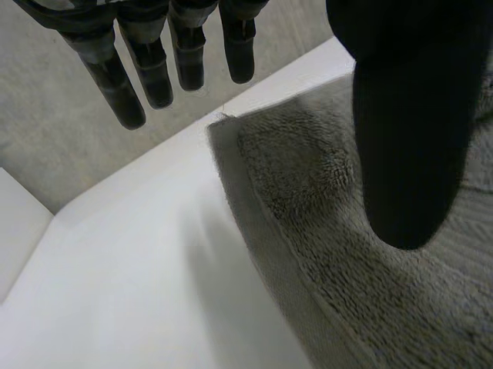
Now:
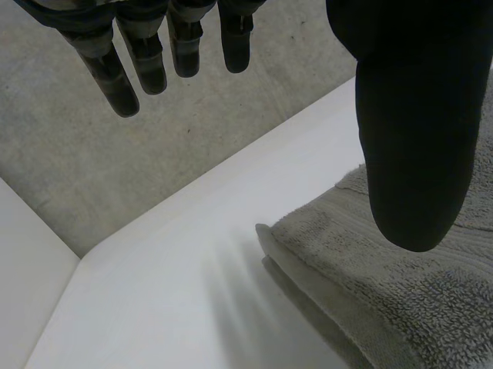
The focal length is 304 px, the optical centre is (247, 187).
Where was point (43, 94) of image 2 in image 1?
out of view
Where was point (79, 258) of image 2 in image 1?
[53, 214]
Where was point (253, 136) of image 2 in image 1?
[263, 72]
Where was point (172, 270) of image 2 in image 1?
[165, 235]
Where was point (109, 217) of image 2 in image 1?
[88, 166]
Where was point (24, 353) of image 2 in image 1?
out of view
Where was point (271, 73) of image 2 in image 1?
out of view
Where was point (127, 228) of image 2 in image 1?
[109, 180]
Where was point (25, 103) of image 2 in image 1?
out of view
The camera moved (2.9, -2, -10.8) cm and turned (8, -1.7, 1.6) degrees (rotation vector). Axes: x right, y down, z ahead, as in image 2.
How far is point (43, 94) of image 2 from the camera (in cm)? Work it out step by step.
Match in image 1: out of view, so can't triangulate
Estimated depth ≈ 58.1 cm
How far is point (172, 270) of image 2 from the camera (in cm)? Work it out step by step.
Match in image 1: (165, 235)
Lens distortion: small
With the camera's turn undone = (165, 235) rotated by (-8, 1.7, -1.6) degrees = (174, 281)
Parallax in y = 281 - 270 = 11 px
Pixels from centre = 281 - 187 = 94 px
Depth = (focal length × move down - pixels from centre × move ahead) / parallax = (304 × (-2) - 94 × (-10.8)) / 11 = (-608 - (-1015.2)) / 11 = 407.2 / 11 = 37.0 cm
